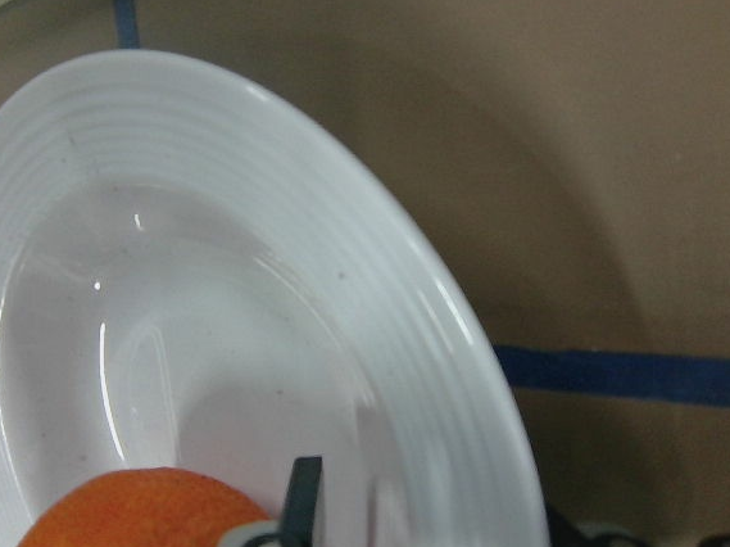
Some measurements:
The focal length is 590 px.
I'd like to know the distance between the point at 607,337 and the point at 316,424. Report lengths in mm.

Somewhere around 81 mm.

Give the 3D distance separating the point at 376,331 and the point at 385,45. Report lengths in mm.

Roughly 68 mm in a straight line.

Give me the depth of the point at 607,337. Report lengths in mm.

It's roughly 124 mm from the lens.

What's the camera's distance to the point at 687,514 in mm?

Depth: 122 mm.

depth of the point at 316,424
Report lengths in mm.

It's 164 mm away.

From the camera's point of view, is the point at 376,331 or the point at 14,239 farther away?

It's the point at 14,239.

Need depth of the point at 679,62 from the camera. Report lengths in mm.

It's about 108 mm away.

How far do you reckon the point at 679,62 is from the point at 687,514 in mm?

About 90 mm apart.

